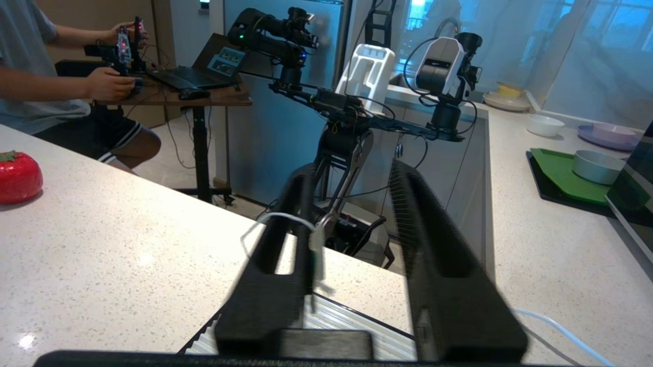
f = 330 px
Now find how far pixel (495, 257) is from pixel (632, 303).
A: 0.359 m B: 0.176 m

B

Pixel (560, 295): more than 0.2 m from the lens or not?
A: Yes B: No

A

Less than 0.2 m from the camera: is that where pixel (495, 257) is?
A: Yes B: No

B

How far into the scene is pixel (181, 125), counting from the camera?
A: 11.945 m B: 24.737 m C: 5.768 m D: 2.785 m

D

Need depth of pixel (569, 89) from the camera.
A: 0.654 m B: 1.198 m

B

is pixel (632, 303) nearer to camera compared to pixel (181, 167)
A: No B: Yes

B

